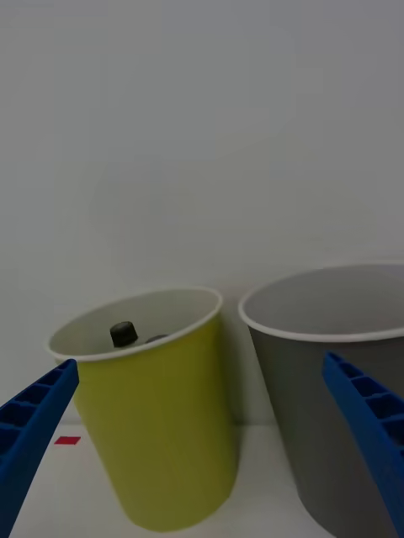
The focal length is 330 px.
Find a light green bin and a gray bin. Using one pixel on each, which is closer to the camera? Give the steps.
Light green bin: at (164, 420), depth ≈ 32.1 cm
Gray bin: at (301, 403), depth ≈ 27.8 cm
Depths: 27.8 < 32.1
Closer to the camera: gray bin
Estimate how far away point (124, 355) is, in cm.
29.1
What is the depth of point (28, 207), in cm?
48.1
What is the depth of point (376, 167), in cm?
35.8
